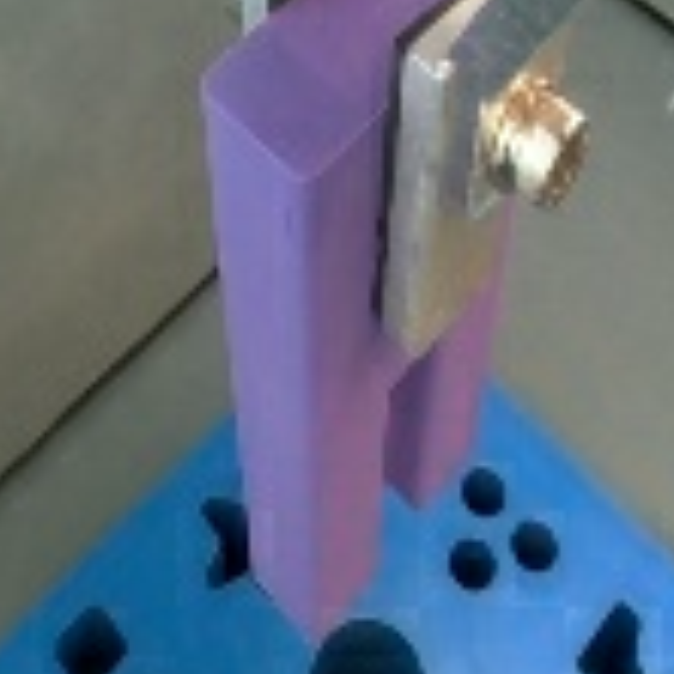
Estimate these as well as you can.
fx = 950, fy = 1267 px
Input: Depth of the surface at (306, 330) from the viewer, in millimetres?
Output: Close to 139 millimetres.
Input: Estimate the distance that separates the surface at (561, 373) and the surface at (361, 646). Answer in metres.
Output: Looks like 0.173 metres.
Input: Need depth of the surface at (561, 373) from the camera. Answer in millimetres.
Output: Looks like 491 millimetres.
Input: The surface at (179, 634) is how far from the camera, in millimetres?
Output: That's 359 millimetres.
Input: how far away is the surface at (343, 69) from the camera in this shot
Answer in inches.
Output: 5.2 inches or so.
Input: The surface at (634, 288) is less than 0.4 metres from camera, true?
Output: nope
